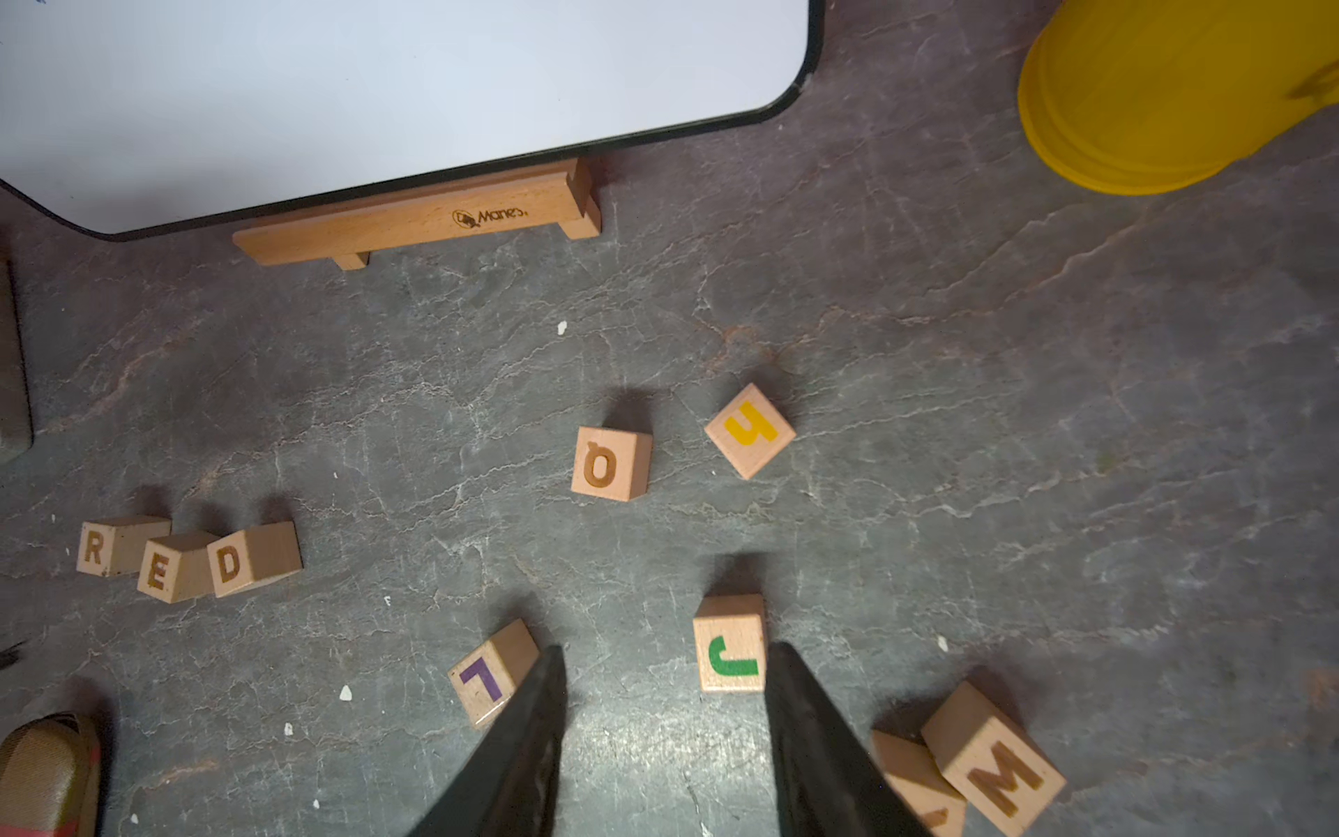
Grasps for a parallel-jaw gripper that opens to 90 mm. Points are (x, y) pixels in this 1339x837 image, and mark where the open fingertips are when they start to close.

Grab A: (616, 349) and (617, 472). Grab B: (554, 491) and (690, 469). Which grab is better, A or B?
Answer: B

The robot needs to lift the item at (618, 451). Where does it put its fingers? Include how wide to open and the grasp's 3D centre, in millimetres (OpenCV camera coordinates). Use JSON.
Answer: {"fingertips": [[592, 410], [647, 516]], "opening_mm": 59, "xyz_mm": [-22, 25, 242]}

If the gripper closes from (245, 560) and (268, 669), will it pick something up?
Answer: No

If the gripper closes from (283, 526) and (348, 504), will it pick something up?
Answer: No

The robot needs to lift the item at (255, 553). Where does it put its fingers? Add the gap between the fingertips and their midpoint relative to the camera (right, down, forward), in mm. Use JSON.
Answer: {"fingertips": [[252, 506], [275, 612]], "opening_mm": 64, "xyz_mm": [-248, 87, 293]}

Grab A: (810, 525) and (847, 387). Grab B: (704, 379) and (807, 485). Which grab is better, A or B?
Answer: B

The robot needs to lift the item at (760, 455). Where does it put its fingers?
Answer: [[712, 470], [792, 394]]

